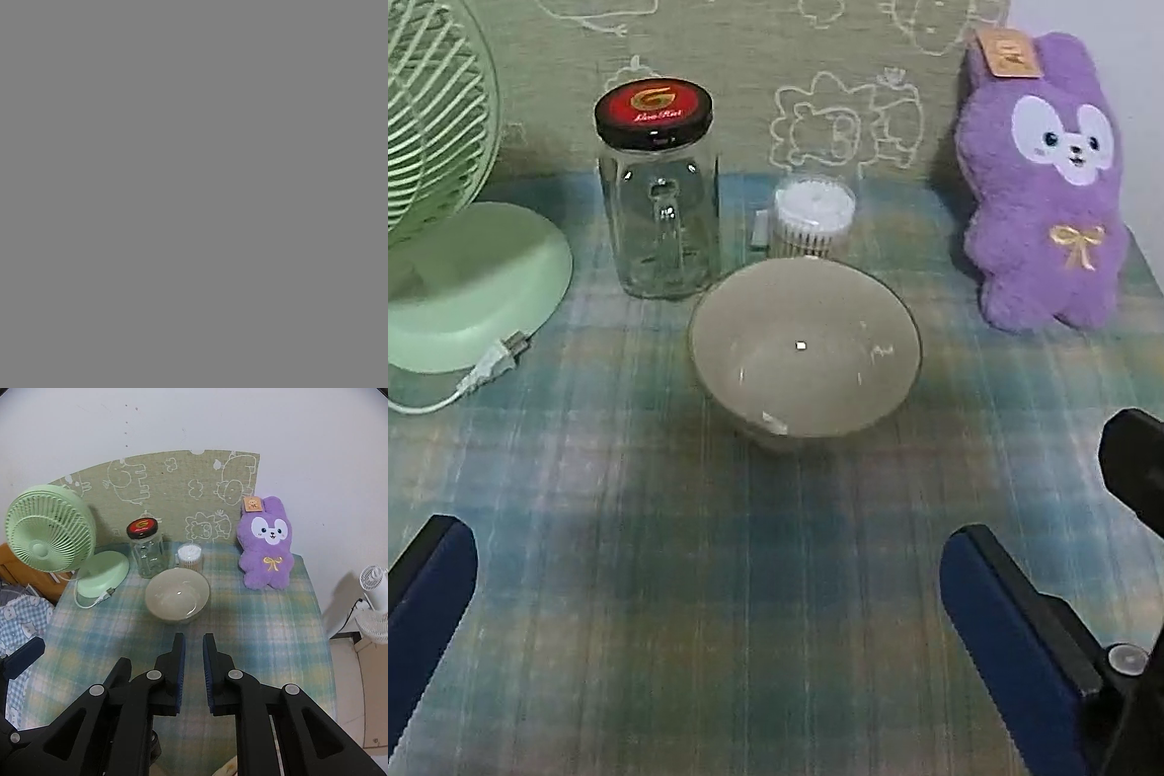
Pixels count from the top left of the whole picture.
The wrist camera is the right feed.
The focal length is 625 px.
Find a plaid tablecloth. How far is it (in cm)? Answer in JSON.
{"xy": [659, 556], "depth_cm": 32.5}
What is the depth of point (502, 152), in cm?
50.4
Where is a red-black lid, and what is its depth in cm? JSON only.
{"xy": [654, 111], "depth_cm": 34.8}
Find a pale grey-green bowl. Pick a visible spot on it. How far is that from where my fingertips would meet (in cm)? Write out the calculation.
Where the fingertips would meet: at (703, 512), depth ~ 13.1 cm
Pale grey-green bowl: at (805, 359), depth ~ 36.8 cm
Forward = object depth - fingertip depth = 36.8 - 13.1 = 23.7 cm
Right of the fingertips ~ 6.0 cm
Down from the fingertips ~ -2.9 cm
Straight-line distance = sqrt(forward**2 + right**2 + down**2) = sqrt(23.7**2 + 6.0**2 + (-2.9)**2) = 24.6 cm
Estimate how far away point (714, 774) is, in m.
0.249
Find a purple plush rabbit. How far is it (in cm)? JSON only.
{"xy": [1049, 181], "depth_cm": 36.5}
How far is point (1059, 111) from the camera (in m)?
0.360
